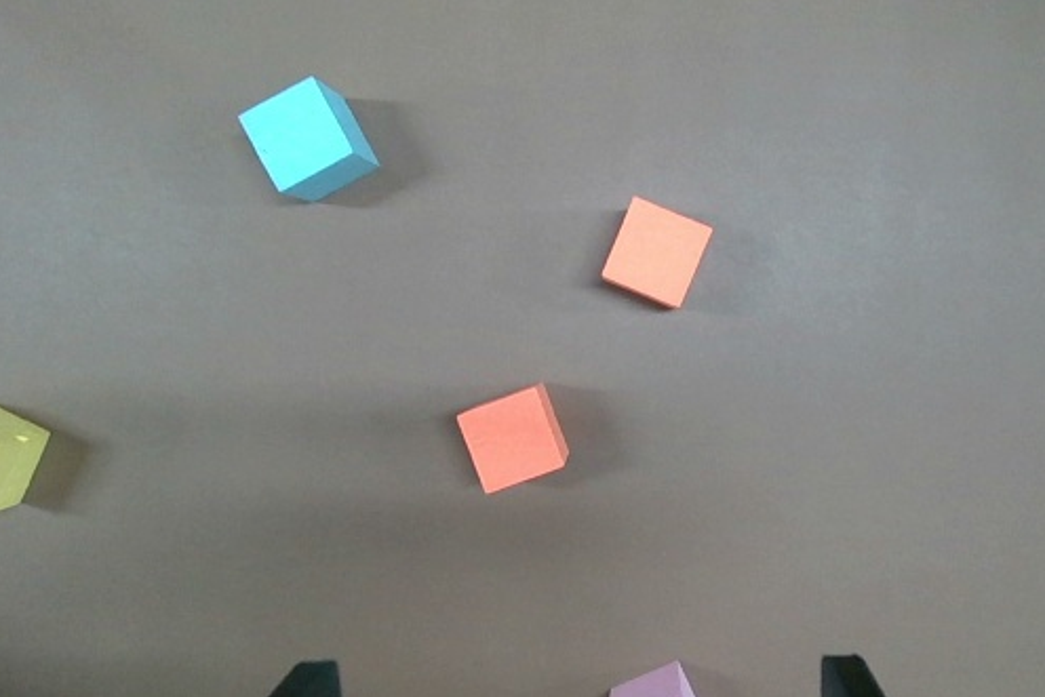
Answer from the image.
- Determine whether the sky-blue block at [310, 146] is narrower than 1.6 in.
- No.
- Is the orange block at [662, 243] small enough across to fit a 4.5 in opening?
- Yes.
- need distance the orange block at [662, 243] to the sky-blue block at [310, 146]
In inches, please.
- 10 in.
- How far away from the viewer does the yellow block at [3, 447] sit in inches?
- 23 in.
